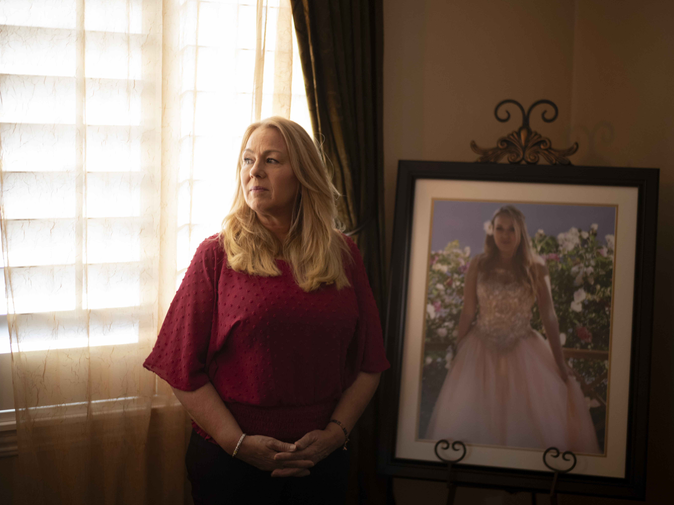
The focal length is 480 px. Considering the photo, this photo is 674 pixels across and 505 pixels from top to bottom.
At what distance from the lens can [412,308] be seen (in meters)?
1.82

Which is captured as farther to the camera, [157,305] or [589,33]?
[589,33]

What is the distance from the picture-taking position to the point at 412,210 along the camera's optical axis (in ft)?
6.11

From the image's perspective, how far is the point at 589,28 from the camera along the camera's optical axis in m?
2.28

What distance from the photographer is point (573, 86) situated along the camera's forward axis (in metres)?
2.36

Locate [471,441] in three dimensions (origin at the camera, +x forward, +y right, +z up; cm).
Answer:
(170, 48, -67)

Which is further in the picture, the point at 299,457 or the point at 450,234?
the point at 450,234

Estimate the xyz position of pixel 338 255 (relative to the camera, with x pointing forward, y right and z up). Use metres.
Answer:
(1.51, 0.01, -0.01)

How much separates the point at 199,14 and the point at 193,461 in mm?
1543

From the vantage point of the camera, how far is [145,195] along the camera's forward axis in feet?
5.58

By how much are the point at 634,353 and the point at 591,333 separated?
0.50ft

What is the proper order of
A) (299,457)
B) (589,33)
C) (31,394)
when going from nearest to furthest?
(299,457) → (31,394) → (589,33)

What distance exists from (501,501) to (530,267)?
114 cm

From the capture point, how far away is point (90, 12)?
161 centimetres

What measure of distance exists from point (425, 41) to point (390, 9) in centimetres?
21

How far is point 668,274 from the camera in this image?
1.93 m

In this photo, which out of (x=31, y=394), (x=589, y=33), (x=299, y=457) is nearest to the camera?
(x=299, y=457)

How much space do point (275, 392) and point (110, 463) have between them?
786 mm

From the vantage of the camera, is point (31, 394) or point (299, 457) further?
point (31, 394)

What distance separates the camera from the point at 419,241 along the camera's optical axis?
72.6 inches

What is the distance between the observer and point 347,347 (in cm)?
148

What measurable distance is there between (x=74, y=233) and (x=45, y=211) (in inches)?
4.4

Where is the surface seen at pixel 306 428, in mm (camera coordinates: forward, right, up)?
(1387, -89, -511)
